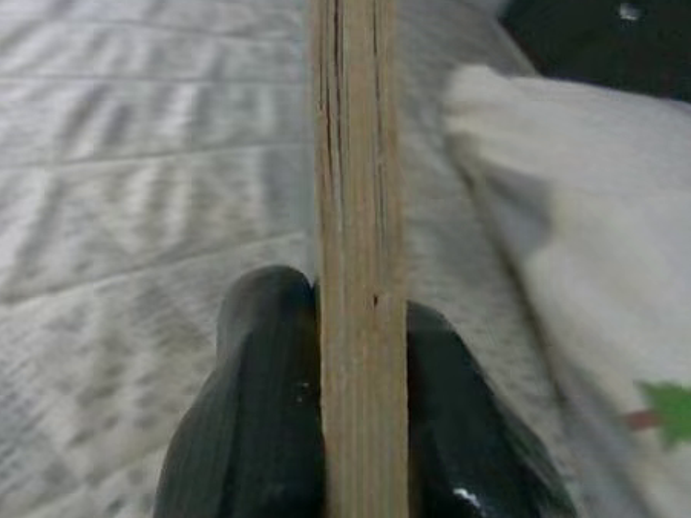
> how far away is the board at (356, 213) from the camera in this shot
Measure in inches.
The camera is 2.7 inches from the board at (356, 213).
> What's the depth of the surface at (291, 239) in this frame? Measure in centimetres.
Roughly 43.9 centimetres.
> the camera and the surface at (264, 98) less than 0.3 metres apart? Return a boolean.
false
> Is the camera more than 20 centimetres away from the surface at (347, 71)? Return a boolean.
false
